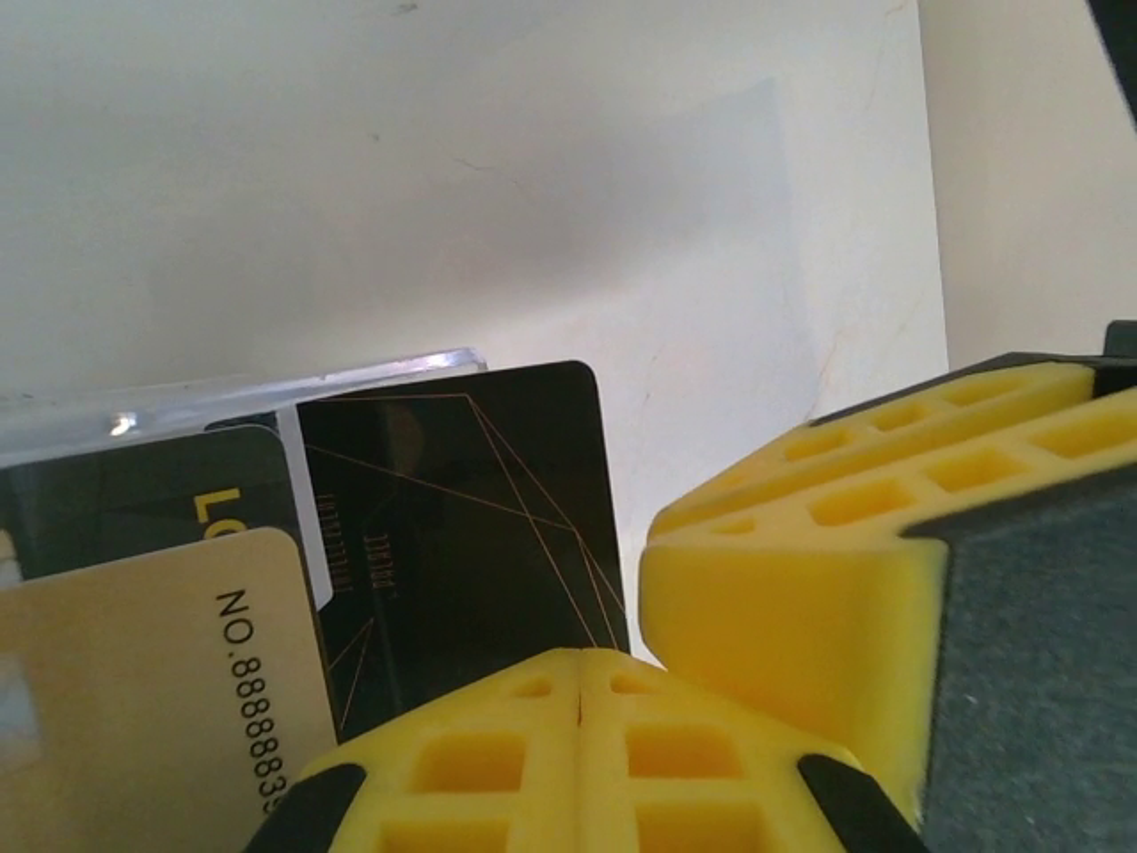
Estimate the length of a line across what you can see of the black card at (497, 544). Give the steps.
Actual size ≈ 3.5 cm
Endpoints: (331, 567), (612, 529)
Apparent size = √((612 - 331)² + (567 - 529)²) = 284 px
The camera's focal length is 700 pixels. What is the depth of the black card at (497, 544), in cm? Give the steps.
Distance = focal length · actual size / apparent size = 700 · 3.5 / 284 = 8.6 cm
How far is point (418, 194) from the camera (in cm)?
15.0
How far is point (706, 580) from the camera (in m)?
0.078
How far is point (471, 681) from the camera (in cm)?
9.0
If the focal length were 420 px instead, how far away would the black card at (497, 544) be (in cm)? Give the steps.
Distance = focal length · actual size / apparent size = 420 · 3.5 / 284 = 5.2 cm
